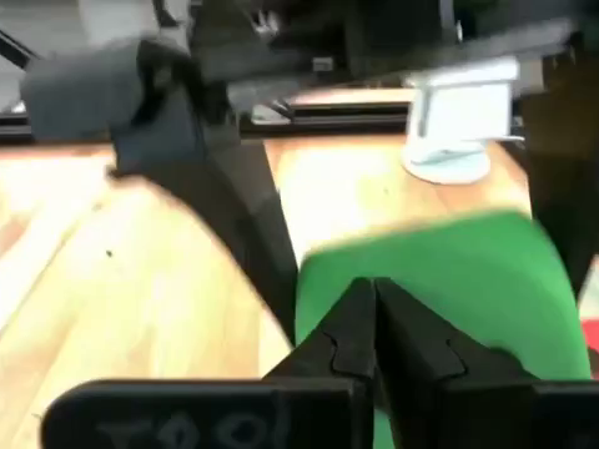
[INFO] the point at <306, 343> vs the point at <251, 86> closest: the point at <306, 343>
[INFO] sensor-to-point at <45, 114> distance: 10.0 cm
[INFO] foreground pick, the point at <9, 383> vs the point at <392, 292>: the point at <392, 292>
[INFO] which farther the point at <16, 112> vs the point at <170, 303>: the point at <16, 112>
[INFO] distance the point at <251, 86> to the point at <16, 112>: 47.0 cm
